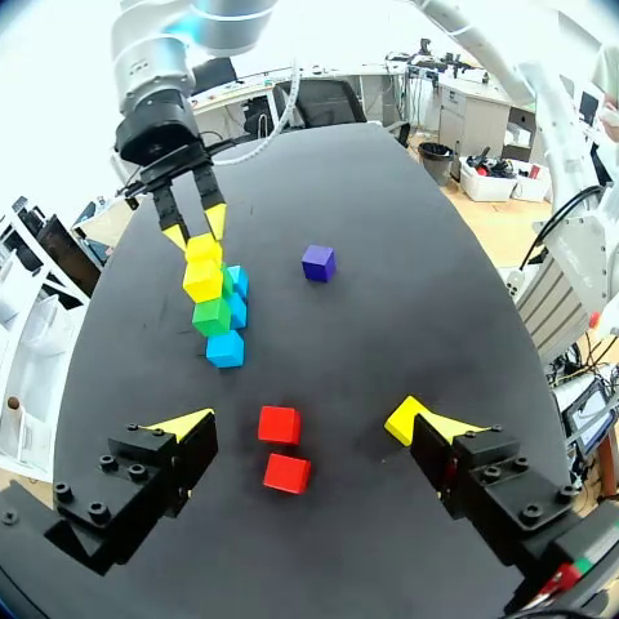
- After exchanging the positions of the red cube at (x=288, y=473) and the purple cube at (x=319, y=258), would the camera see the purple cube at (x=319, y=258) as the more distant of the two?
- No.
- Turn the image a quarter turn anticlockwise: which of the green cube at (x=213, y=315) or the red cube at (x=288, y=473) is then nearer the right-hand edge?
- The red cube.
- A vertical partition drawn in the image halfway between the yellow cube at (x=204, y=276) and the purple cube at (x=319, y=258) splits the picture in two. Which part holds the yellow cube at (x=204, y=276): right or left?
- Left.
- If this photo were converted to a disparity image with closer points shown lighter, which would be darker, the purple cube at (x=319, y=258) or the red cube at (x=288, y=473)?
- The purple cube.
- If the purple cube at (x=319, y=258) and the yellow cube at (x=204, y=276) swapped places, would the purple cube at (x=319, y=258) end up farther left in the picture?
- Yes.
